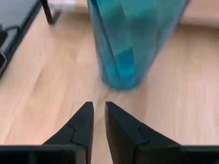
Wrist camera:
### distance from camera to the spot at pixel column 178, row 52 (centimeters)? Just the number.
27.2

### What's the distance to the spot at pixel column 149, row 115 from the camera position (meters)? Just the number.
0.220

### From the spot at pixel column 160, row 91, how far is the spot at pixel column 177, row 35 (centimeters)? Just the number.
10.8

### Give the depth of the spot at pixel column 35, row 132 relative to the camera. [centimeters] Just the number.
19.9

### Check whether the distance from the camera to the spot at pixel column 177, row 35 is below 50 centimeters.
Yes

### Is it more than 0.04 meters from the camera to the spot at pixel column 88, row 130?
Yes

